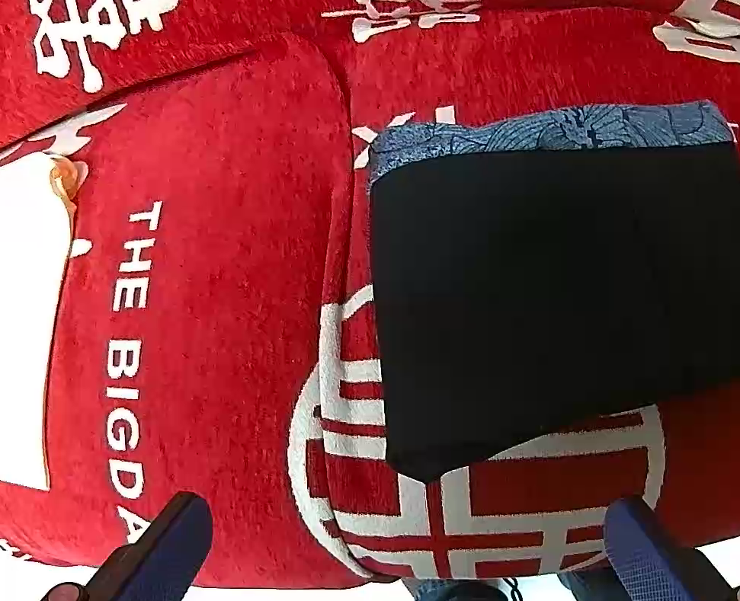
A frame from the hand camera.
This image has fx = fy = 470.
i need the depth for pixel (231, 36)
It's about 42.6 cm away.

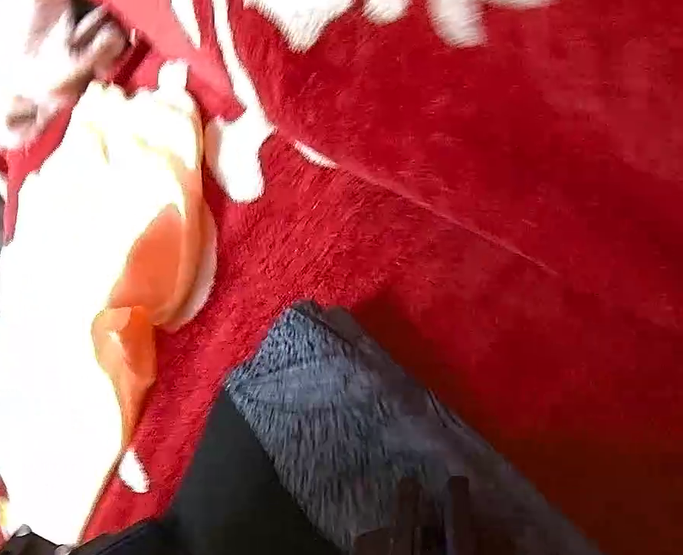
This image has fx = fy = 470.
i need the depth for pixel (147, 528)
It's about 17.7 cm away.

